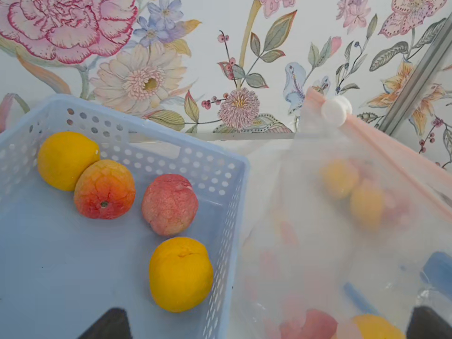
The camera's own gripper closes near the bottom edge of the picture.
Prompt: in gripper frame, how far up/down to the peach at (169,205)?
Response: down: 12.8 cm

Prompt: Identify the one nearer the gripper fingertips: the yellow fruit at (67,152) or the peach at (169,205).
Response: the peach

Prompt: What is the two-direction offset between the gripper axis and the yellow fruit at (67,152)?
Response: left: 22.6 cm and down: 7.4 cm

